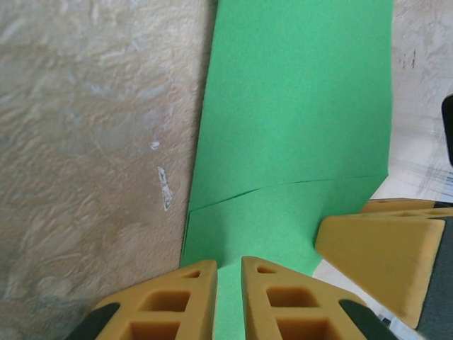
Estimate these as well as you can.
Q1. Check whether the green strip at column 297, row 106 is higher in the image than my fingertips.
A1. Yes.

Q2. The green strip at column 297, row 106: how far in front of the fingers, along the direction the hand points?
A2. Something like 2.9 cm.

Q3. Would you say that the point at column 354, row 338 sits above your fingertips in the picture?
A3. No.

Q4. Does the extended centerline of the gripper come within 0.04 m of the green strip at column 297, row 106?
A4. No

